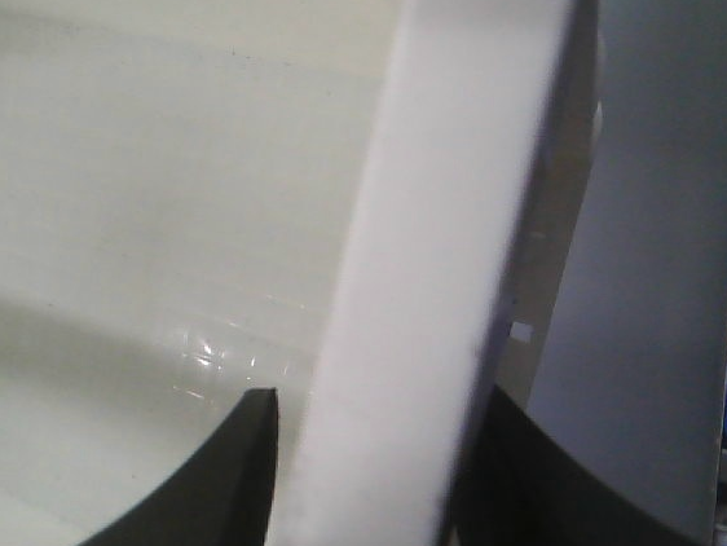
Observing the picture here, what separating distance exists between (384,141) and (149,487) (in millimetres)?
273

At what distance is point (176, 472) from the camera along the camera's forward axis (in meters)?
0.080

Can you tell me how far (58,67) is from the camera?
352 millimetres

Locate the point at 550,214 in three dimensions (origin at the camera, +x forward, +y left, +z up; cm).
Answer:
(14.8, -4.3, 1.4)

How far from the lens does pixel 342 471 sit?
0.077m

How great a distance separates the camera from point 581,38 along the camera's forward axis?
0.256 ft

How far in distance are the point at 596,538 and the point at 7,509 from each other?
371 millimetres

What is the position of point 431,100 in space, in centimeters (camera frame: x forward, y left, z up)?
(7.7, -0.8, 2.1)

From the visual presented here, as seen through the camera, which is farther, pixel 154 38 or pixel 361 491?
pixel 154 38

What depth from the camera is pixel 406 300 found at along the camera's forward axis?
0.078 meters

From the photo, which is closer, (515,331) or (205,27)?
(515,331)

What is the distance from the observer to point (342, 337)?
0.257 feet

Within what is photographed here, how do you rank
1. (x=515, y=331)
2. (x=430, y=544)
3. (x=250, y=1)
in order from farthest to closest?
(x=250, y=1) > (x=515, y=331) > (x=430, y=544)

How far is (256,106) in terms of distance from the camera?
0.309 metres

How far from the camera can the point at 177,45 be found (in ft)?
1.075

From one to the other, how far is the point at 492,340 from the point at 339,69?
0.860 feet

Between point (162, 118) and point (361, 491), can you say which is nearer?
point (361, 491)

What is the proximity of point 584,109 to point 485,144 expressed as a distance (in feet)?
0.265

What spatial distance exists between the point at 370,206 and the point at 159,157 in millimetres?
267

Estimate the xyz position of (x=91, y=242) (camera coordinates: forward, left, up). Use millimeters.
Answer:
(334, 140, 16)

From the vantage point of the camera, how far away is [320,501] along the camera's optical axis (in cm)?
7.7

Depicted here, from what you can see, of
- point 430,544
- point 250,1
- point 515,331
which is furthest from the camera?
point 250,1

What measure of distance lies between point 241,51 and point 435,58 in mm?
270
